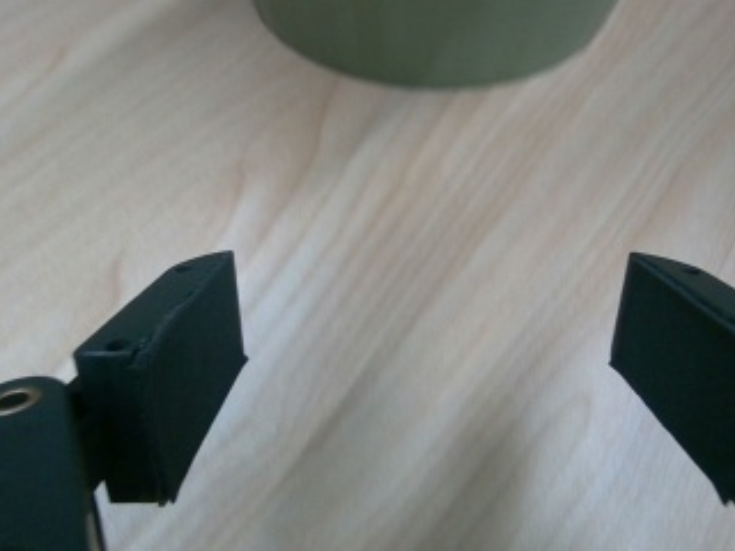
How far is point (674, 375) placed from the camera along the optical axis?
0.239 ft

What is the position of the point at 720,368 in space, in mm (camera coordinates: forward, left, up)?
(63, -46, -12)

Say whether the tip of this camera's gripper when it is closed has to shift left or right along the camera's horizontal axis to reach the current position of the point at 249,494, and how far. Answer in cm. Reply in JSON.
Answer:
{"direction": "left", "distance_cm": 4.3}

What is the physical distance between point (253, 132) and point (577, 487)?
0.148 m

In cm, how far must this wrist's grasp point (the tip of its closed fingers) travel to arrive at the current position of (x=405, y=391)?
3.0

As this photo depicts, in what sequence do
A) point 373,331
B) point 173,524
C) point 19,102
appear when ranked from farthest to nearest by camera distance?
1. point 19,102
2. point 373,331
3. point 173,524

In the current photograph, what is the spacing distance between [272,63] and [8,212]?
0.342ft

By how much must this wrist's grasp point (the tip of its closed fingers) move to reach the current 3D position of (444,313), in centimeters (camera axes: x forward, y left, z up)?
(2.9, -0.8, -0.3)

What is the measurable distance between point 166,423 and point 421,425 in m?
0.073

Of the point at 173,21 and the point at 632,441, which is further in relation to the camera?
the point at 173,21

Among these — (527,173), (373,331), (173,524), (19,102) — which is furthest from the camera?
(19,102)

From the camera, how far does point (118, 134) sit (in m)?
0.178

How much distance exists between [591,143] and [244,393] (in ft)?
0.459

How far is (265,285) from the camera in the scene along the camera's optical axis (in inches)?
5.82

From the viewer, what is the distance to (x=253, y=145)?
173mm

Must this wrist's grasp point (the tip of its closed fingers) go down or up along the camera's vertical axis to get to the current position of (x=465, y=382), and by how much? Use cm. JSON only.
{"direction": "down", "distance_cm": 2.1}

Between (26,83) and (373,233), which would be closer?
(373,233)

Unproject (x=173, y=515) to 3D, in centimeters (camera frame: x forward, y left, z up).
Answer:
(12.0, 4.6, -5.7)

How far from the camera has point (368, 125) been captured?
0.579 ft

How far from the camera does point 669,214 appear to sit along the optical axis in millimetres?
155

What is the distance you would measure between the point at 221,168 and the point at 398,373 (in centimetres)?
9.1

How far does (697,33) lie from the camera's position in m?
0.197

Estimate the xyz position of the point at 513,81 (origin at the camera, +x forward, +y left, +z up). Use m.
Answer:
(0.181, -0.054, 0.071)

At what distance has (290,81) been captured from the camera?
188 mm

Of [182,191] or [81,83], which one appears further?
[81,83]

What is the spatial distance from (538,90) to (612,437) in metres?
0.125

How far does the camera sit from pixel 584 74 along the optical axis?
7.33 inches
